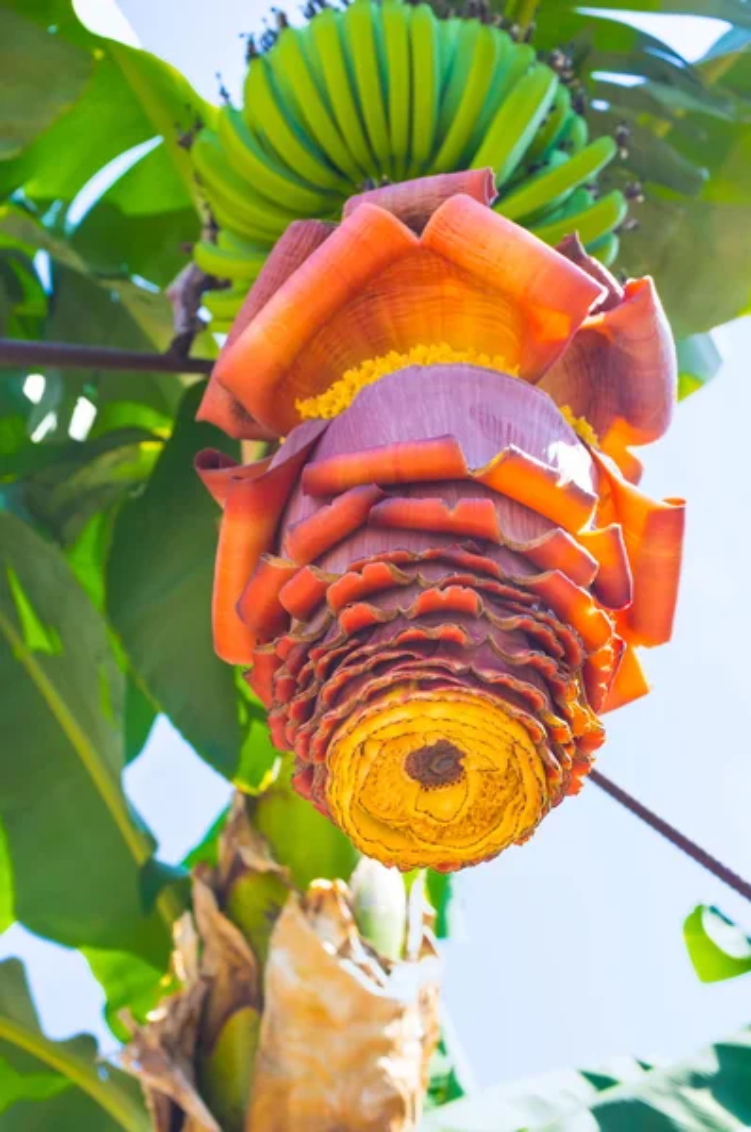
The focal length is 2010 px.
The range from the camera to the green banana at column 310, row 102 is 39.4 in.
